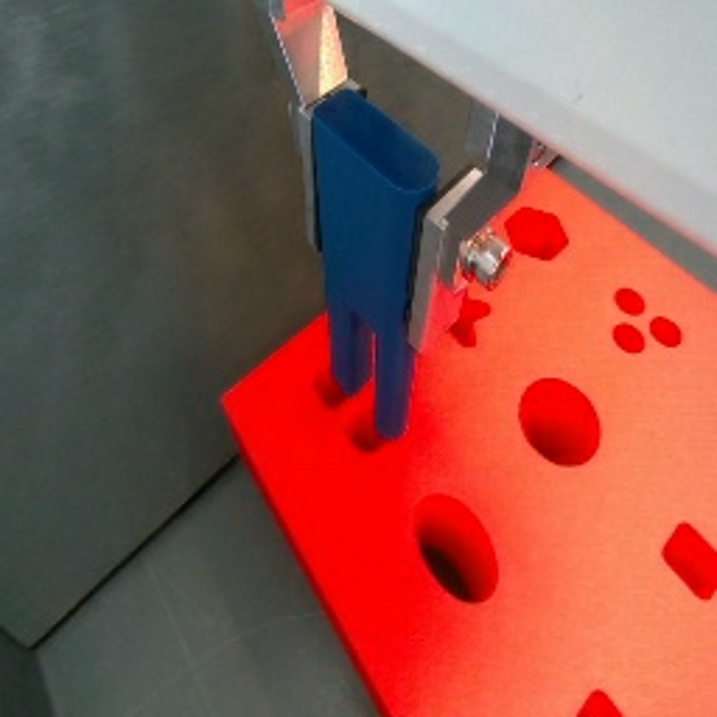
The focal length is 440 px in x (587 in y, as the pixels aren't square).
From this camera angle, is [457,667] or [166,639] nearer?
[457,667]

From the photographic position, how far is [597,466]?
0.618 ft

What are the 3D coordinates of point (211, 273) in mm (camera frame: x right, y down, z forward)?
(-74, -35, 233)

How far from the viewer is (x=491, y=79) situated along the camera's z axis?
7.3 cm

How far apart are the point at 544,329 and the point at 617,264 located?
0.06 m

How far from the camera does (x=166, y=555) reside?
0.23 meters

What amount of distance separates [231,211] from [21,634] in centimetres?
18.2

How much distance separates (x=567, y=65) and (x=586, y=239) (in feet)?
0.71

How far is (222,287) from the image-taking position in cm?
23.7

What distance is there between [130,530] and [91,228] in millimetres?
113

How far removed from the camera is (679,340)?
0.22m

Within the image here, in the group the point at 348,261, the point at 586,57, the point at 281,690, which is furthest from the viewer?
the point at 281,690

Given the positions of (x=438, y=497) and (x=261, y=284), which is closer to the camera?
(x=438, y=497)

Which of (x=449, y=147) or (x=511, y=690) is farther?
(x=449, y=147)

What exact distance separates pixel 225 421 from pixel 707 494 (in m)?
0.23

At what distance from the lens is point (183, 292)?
227 millimetres

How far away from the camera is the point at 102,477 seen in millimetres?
214

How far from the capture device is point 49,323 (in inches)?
7.87

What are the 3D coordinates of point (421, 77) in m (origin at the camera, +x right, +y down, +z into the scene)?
(0.048, -0.142, 0.290)

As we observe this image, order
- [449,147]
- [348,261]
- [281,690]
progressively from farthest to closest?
[449,147] → [281,690] → [348,261]

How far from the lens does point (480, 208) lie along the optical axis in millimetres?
106

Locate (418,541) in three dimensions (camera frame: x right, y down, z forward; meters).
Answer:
(0.030, 0.060, 0.194)

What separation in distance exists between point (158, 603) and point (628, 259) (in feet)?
0.94
